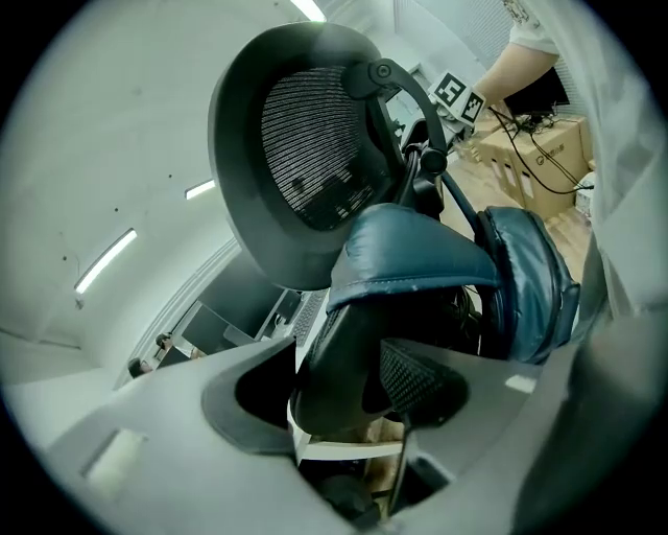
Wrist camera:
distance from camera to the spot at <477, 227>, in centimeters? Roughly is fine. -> 24
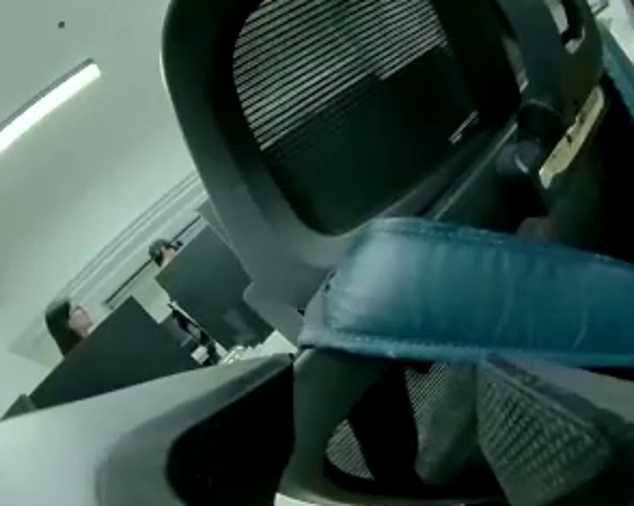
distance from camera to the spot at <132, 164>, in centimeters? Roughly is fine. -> 271
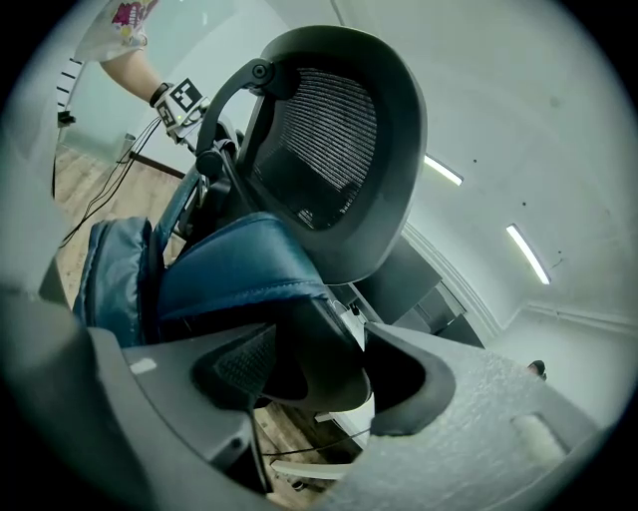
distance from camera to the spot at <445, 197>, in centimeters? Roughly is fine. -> 223
